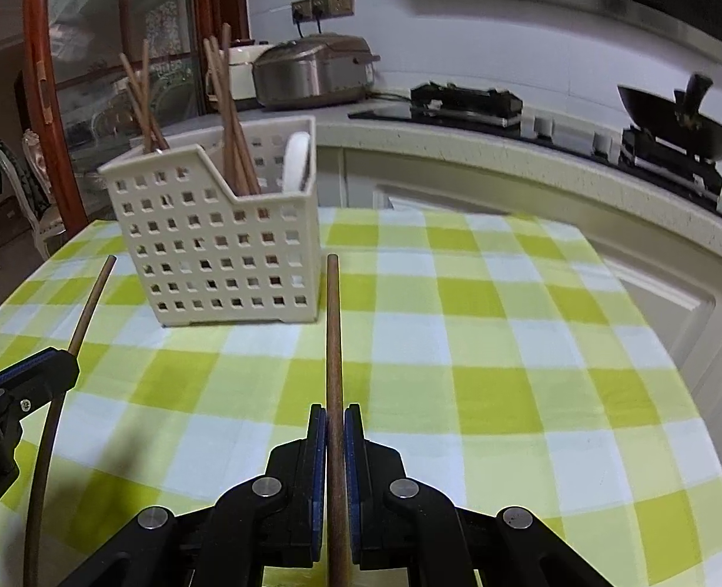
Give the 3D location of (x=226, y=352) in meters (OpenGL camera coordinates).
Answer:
(-0.102, -0.044, -0.259)

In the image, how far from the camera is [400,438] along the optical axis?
7.93 inches

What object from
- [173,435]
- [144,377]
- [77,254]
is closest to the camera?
[173,435]

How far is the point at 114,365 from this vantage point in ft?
0.80

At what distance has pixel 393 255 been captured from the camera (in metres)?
0.38

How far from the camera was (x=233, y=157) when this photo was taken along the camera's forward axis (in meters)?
0.26

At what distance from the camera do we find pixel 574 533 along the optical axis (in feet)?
0.46

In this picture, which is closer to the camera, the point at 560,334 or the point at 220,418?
the point at 220,418

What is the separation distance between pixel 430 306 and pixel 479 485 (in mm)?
163

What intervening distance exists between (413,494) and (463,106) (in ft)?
2.51

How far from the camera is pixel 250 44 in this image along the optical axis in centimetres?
96.0

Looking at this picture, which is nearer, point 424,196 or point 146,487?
point 146,487

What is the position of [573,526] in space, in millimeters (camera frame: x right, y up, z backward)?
(122, -123, -145)

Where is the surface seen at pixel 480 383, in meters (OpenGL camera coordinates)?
(0.083, -0.060, -0.236)

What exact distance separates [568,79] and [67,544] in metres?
1.24

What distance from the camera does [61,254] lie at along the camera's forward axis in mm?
439

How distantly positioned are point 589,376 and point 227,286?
288 millimetres

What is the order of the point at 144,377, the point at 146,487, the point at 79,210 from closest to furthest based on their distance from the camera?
the point at 146,487 → the point at 144,377 → the point at 79,210

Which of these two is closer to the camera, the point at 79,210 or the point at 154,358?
the point at 154,358

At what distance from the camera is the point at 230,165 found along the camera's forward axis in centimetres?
25.8

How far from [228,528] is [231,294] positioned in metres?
0.23

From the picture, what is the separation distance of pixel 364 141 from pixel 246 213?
1.290 feet

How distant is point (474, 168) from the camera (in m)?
0.50
